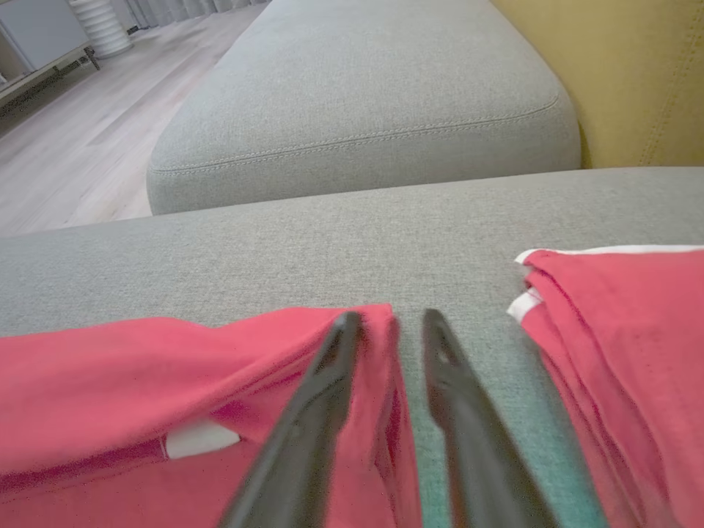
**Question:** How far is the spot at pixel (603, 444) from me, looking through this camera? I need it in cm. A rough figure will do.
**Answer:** The camera is 9 cm from the spot at pixel (603, 444).

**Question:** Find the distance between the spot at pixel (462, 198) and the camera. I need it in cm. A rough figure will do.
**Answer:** Its depth is about 25 cm.

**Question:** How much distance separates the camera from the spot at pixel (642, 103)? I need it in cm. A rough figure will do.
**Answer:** 32 cm, roughly.

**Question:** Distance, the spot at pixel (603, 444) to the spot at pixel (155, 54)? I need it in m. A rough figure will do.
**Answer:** Estimated: 3.12 m.

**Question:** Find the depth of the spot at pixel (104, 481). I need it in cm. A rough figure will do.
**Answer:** Close to 13 cm.

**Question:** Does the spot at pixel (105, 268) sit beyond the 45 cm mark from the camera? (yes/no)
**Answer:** No.

